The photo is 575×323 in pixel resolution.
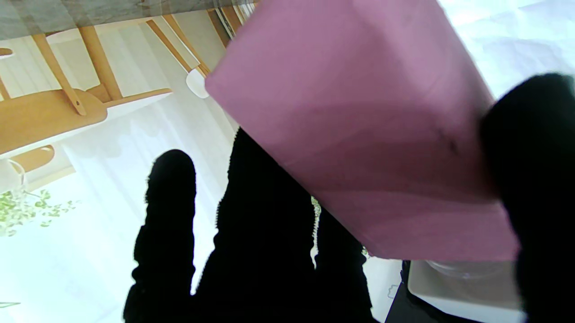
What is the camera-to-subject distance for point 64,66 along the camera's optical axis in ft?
1.028

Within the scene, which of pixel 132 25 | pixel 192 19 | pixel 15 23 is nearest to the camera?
pixel 15 23

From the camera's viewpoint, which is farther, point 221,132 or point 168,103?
point 221,132

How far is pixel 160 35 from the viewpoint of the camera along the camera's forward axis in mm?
386

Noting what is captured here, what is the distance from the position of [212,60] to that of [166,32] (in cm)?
8.0

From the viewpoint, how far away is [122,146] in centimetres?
33.7

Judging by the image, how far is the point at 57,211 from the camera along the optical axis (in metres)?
0.291

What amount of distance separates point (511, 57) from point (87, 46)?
174.6 cm

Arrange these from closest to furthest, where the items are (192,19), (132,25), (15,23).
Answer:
1. (15,23)
2. (132,25)
3. (192,19)

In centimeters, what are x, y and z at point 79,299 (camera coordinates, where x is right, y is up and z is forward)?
(-24.6, -16.7, 29.4)

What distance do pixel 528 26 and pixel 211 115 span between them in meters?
1.627

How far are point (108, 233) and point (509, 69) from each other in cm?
178.9

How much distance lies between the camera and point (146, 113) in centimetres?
35.9

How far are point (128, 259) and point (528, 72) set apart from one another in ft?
5.992

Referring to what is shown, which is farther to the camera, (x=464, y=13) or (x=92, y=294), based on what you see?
(x=464, y=13)

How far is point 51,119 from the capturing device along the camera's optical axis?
11.70 inches

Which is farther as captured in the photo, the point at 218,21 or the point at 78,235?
the point at 218,21

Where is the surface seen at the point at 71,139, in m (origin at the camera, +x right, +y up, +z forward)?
(-0.265, 0.030, 0.306)

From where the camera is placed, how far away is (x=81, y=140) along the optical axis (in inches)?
12.26

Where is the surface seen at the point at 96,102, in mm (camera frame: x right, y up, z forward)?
(-248, 82, 326)

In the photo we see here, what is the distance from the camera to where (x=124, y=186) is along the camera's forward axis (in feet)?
1.089

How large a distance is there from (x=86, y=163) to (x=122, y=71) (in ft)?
0.456

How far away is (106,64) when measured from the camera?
33.9cm
